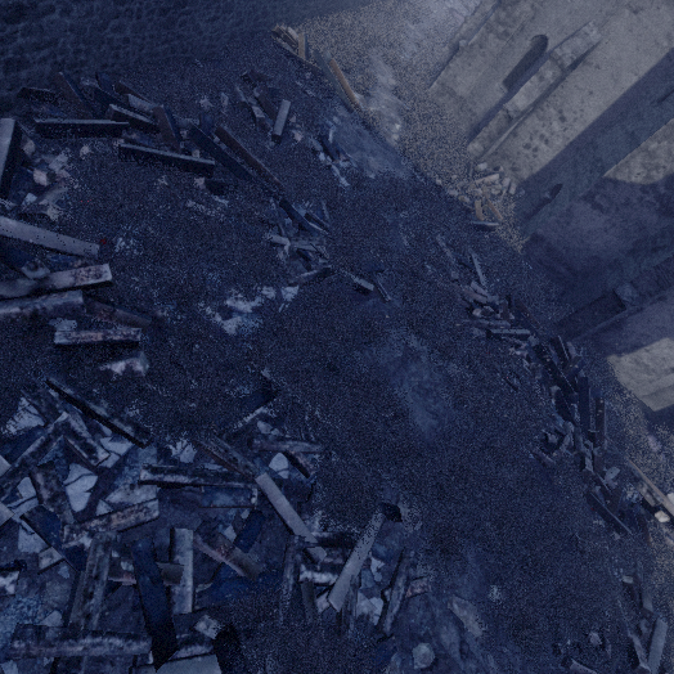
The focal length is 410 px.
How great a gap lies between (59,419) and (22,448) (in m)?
0.43

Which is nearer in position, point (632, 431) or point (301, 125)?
point (301, 125)

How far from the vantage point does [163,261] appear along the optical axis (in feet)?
20.1

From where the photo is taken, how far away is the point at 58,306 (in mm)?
4622

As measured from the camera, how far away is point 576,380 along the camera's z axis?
36.4 feet

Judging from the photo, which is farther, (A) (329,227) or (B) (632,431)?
(B) (632,431)

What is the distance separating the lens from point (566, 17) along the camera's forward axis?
14386mm

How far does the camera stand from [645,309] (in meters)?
11.7

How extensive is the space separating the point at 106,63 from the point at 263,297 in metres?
4.93

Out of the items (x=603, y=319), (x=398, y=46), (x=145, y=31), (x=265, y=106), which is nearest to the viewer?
(x=145, y=31)

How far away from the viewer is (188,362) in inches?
213

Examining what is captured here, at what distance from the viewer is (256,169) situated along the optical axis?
8440mm

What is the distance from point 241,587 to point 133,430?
2.16 m

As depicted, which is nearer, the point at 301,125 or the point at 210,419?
the point at 210,419

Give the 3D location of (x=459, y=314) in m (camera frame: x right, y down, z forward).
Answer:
(2.83, -0.50, 9.66)

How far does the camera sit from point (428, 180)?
43.8 ft

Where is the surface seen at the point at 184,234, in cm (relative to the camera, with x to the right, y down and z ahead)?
(-247, -164, 663)

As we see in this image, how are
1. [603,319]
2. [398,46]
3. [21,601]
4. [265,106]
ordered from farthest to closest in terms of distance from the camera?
[398,46]
[603,319]
[265,106]
[21,601]

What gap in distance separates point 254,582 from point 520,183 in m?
17.2

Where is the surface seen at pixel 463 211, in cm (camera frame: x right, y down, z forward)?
(388, -384, 1301)

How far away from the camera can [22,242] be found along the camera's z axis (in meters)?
4.99

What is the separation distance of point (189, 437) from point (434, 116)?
15.7 metres

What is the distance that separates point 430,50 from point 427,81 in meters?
4.43
